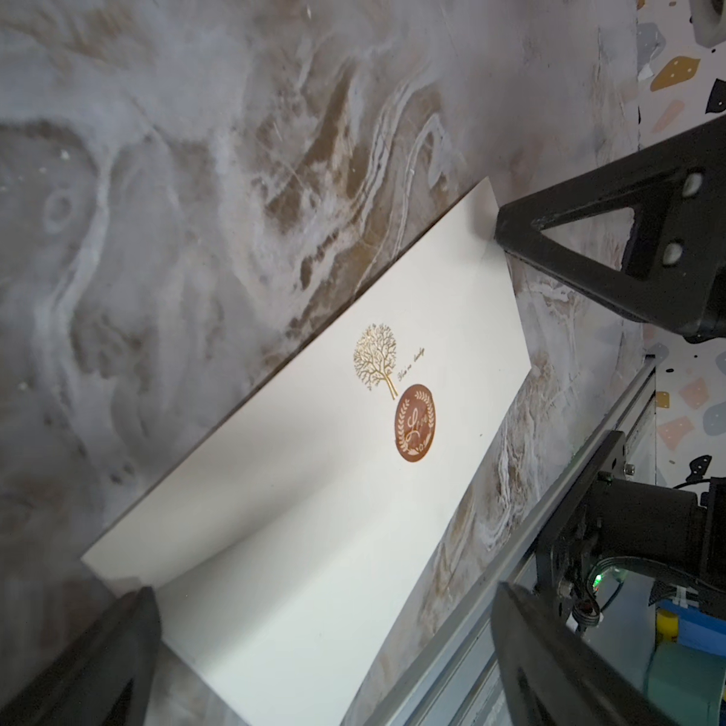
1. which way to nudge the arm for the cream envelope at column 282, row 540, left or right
Left
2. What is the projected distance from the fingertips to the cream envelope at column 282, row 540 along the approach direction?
2.7 cm
